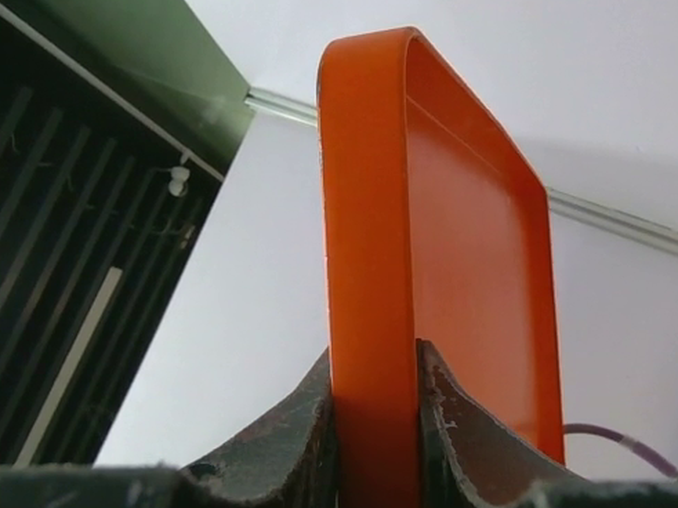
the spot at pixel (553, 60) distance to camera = 611 mm.
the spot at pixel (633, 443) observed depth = 888 mm.
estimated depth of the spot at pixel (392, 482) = 104 mm.
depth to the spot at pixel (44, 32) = 1874 mm.
